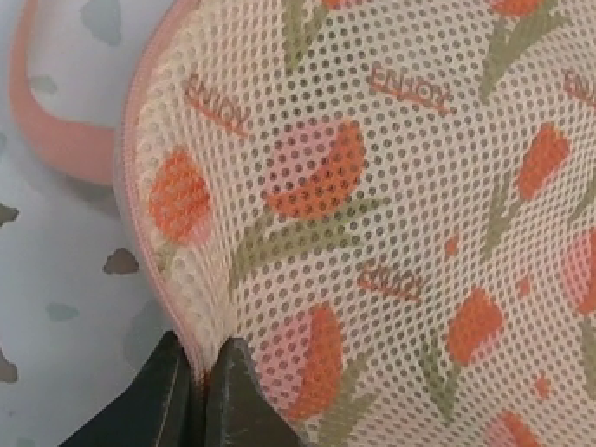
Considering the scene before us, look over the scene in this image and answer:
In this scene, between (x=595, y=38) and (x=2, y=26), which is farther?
(x=595, y=38)

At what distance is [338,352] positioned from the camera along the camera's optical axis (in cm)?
16.5

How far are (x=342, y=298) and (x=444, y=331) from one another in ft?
0.112

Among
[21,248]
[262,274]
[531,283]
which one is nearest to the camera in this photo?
[262,274]

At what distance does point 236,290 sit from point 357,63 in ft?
0.216

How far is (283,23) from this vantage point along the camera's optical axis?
0.166m

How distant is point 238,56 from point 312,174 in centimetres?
3.3

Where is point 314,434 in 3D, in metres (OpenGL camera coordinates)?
(0.004, -0.049, -0.156)

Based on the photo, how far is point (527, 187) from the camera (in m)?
0.196

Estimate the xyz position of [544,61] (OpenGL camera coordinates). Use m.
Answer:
(0.070, 0.046, -0.199)

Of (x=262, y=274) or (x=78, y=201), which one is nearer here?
(x=262, y=274)

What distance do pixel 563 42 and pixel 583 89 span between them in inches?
0.58

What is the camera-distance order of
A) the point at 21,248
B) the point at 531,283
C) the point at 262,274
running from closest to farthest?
the point at 262,274, the point at 21,248, the point at 531,283

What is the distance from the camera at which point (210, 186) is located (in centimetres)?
15.0

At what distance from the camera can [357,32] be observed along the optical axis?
0.572ft

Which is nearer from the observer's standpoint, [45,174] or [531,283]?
[45,174]

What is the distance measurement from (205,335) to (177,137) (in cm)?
4.3

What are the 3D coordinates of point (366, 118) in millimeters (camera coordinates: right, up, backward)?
(17, 26, -172)

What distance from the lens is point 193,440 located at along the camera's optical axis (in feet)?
0.283

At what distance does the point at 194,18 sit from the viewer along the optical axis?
0.500 ft

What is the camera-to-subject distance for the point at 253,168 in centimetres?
15.9

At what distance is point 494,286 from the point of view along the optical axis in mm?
193

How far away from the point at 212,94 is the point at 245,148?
0.047 feet
